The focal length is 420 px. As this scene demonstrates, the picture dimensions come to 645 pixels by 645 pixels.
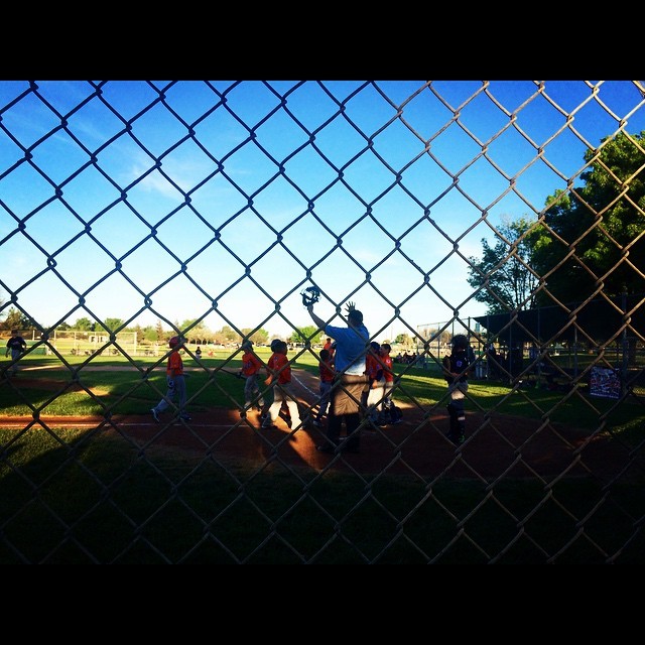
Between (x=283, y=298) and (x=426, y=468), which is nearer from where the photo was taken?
(x=283, y=298)

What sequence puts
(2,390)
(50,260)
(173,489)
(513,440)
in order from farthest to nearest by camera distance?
(2,390) > (513,440) > (173,489) > (50,260)

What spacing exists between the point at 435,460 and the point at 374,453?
0.99m

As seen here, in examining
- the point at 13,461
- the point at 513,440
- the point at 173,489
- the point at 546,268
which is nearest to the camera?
the point at 173,489

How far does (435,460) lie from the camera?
6.79 metres

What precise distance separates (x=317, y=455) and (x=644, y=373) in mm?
5590

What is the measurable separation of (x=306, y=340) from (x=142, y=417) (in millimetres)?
9960

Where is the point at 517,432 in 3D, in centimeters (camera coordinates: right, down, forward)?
(409, 232, 883)

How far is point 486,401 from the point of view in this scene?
1331 cm

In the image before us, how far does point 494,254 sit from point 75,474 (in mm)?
27714

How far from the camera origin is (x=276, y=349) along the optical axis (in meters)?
8.70

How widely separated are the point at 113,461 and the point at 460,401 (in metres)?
5.76

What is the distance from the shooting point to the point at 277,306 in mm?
1331

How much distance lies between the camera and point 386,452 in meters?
7.04

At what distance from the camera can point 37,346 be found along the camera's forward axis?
134 cm

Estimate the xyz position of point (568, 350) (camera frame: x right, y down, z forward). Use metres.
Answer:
(8.28, 0.93, 14.13)

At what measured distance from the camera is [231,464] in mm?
6266

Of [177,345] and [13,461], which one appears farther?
[13,461]

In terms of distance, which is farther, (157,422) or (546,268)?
(546,268)

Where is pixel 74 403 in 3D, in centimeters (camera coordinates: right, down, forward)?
(-707, 231, 1198)

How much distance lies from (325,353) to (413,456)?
10.8 feet

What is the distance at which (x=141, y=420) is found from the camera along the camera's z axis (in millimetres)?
9742

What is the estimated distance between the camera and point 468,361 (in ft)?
26.7
